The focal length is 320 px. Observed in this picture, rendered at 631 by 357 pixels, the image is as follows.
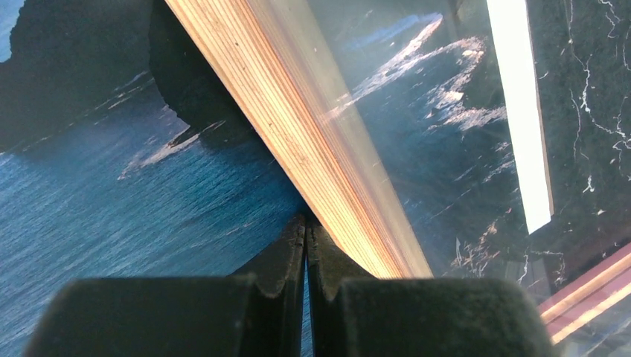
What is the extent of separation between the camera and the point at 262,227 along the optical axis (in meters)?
0.15

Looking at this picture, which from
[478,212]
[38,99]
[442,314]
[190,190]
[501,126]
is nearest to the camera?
[442,314]

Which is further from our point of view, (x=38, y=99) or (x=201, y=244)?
(x=201, y=244)

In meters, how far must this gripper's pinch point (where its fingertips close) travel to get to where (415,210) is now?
0.06

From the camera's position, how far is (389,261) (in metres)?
0.15

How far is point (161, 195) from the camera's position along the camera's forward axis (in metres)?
0.13

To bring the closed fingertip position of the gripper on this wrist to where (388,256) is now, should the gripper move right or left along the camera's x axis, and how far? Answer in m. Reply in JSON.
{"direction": "right", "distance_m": 0.039}

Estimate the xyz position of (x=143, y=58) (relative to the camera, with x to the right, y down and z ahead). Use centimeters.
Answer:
(-5.4, -4.0, 10.4)

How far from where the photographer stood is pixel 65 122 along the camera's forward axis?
0.346 ft

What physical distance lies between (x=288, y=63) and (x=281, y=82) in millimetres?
14

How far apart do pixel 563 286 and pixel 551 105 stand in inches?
6.62

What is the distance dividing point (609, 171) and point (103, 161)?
28.7 cm

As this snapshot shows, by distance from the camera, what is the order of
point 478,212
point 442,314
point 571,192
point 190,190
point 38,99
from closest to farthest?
point 442,314 → point 38,99 → point 190,190 → point 478,212 → point 571,192

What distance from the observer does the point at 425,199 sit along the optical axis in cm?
16.6

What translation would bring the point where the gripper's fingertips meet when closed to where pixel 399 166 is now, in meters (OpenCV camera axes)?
(0.045, -0.025, 0.003)

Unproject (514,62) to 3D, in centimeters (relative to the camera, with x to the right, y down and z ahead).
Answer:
(9.3, -5.4, 14.5)

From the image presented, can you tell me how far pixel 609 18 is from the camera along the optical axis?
6.15 inches

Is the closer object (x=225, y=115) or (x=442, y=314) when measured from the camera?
(x=442, y=314)

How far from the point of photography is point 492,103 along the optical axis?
151 mm

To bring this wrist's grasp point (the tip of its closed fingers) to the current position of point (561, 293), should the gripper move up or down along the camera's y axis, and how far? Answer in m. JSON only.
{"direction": "down", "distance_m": 0.072}

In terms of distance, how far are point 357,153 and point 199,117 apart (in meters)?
0.07

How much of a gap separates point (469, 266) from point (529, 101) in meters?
0.10

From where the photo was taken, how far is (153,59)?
10.5cm

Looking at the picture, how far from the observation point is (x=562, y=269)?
243 millimetres

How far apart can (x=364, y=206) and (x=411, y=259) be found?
0.185 feet

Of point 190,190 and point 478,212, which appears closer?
point 190,190

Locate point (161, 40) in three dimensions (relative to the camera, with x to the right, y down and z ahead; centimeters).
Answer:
(-4.8, -4.6, 10.3)
